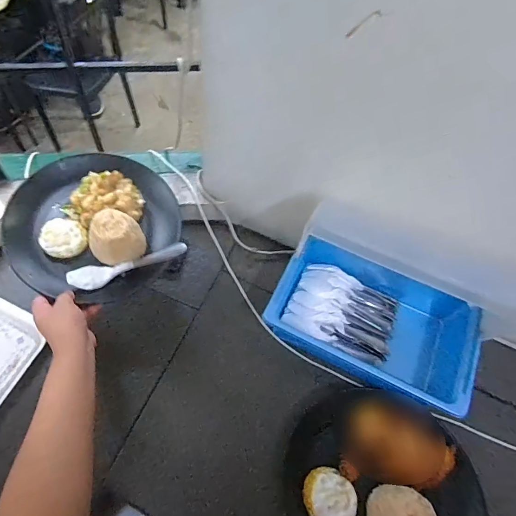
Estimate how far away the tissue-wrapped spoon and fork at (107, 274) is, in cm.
57.5
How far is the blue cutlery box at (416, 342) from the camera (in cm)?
61.7
